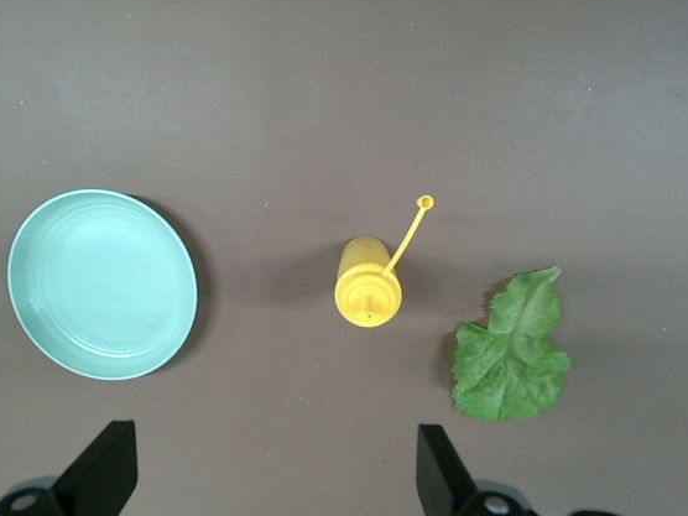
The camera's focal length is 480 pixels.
* **jaw tips to the leaf at (509, 369) forward along the gripper's axis:** 306 mm
* **L/R offset from the fingertips to the leaf at (509, 369):** right: 212 mm
